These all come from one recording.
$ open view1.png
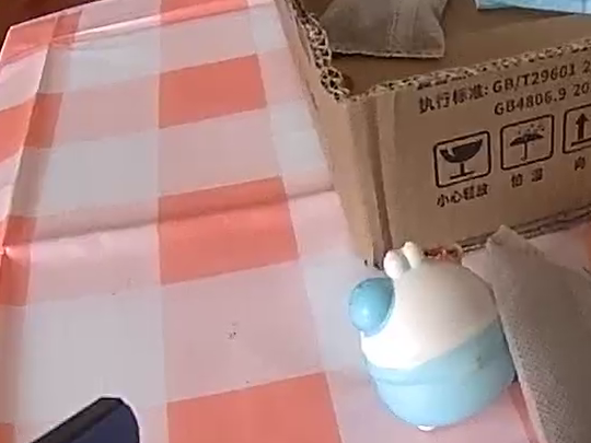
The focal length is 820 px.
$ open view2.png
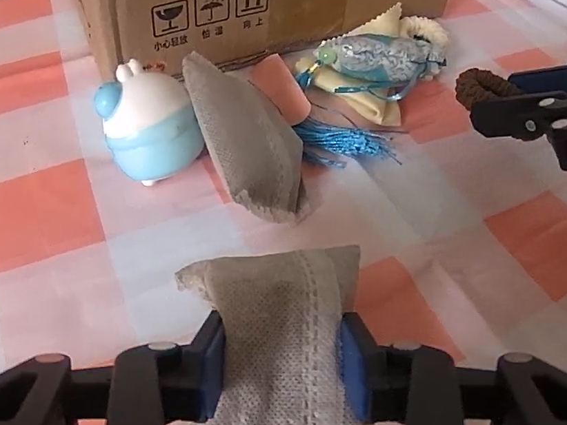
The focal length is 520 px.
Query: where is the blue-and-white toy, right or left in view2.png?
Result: left
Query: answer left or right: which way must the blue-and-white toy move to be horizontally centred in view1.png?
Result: left
